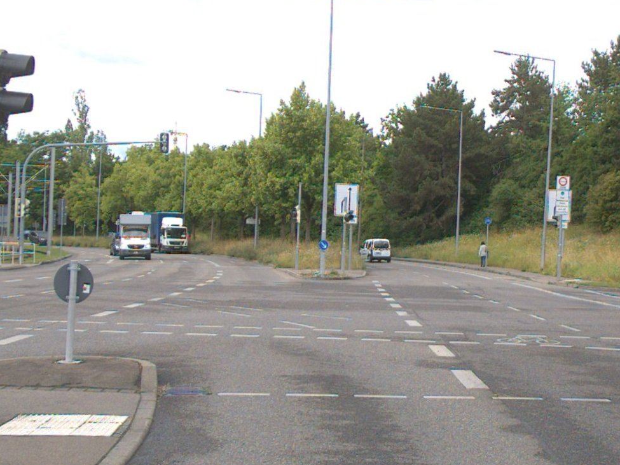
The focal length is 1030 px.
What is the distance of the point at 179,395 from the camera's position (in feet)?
33.4

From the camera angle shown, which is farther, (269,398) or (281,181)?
(281,181)

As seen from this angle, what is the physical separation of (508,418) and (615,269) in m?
38.5

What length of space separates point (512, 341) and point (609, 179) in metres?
57.1

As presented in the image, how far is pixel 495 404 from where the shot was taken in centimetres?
962

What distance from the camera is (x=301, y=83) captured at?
2512 inches

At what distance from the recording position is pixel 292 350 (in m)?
14.0

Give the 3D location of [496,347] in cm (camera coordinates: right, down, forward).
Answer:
(273, 160, 1489)

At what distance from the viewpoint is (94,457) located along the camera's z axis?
705cm

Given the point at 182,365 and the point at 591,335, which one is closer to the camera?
the point at 182,365

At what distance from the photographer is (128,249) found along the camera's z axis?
6768 cm

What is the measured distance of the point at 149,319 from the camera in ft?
64.3

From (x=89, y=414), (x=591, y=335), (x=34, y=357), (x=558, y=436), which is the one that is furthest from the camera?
(x=591, y=335)

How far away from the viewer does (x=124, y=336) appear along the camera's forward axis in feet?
52.3

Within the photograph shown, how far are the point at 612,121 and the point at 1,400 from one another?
231 ft

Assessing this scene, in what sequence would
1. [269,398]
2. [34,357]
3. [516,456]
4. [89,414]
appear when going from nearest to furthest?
[516,456] → [89,414] → [269,398] → [34,357]

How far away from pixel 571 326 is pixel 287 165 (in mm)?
43389

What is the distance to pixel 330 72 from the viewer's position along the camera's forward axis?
42.8 meters

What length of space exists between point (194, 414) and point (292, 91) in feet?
180

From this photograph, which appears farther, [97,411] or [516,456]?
[97,411]

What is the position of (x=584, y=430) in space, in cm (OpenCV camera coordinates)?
(225, 156, 833)

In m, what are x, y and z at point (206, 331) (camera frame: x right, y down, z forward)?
(-1.71, 1.56, 17.18)

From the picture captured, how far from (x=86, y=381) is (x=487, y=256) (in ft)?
192
